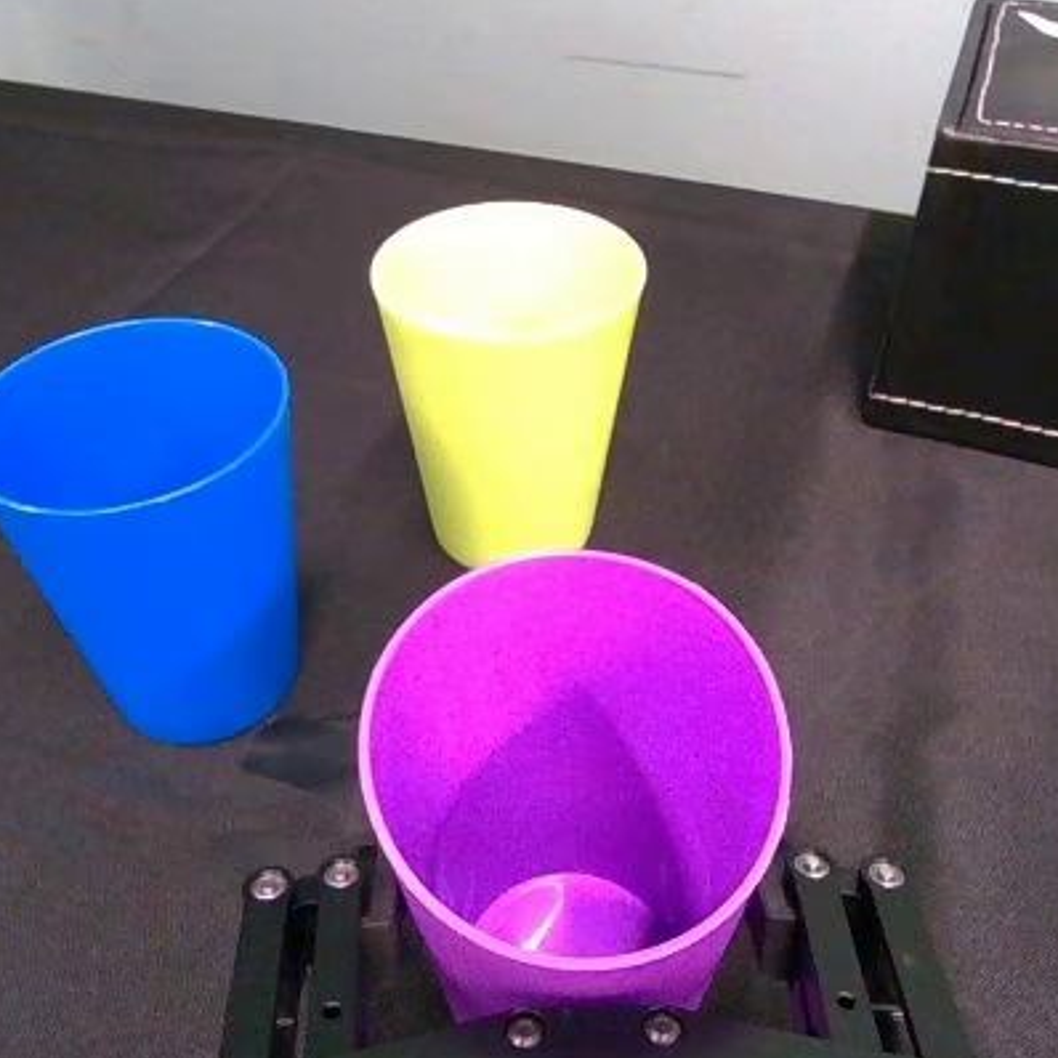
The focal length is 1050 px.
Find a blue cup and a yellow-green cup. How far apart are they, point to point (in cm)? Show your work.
Blue cup: at (126, 458), depth ≈ 24.3 cm
Yellow-green cup: at (503, 299), depth ≈ 27.8 cm
Offset in the image plane ≈ 9.7 cm
Depth offset = 27.8 - 24.3 = 3.5 cm
Distance = √(offset in the image plane² + depth offset²) = √(9.7² + 3.5²) = 10.3 cm
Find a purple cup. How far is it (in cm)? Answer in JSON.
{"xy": [575, 732], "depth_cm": 18.1}
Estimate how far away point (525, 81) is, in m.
0.744
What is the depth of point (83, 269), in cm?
41.4
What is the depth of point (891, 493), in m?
0.303
